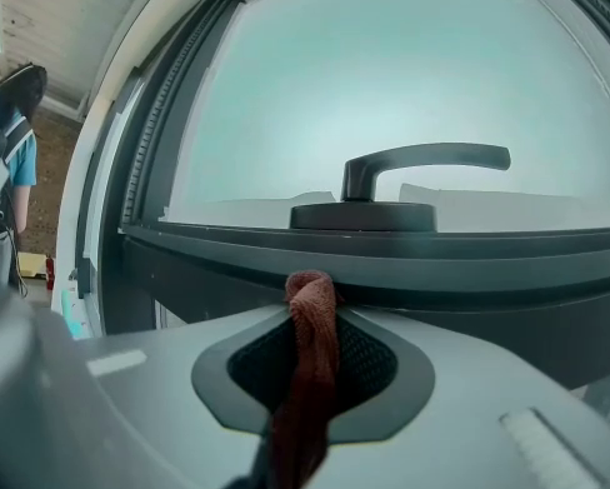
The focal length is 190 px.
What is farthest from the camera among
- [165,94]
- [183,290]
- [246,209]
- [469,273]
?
[165,94]

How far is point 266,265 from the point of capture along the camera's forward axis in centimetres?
11.5

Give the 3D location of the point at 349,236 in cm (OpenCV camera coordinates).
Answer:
(2.7, -0.4, 11.5)

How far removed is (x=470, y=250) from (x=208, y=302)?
0.651 ft

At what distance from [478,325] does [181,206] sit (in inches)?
16.31

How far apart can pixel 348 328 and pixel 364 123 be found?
0.190 m

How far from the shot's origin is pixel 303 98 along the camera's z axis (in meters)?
0.203

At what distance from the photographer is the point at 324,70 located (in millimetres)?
188

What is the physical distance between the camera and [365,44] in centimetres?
16.0

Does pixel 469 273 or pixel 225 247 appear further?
pixel 225 247

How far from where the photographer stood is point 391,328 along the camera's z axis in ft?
0.231

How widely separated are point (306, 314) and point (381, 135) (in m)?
0.174

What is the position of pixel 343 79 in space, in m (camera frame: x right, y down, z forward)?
(0.045, -0.202, 0.177)

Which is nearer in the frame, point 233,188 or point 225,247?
point 225,247

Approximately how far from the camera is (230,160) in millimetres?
259

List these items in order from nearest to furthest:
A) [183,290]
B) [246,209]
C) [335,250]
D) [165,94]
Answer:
1. [335,250]
2. [183,290]
3. [246,209]
4. [165,94]

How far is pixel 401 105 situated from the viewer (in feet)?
0.485

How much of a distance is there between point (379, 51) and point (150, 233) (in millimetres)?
369

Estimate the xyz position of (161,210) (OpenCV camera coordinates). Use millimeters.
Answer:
(-289, -58, 331)

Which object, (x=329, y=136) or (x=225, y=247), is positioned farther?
(x=329, y=136)

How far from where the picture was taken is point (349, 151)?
175 millimetres

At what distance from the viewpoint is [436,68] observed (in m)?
0.125

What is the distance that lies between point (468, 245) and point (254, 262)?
12.6 centimetres
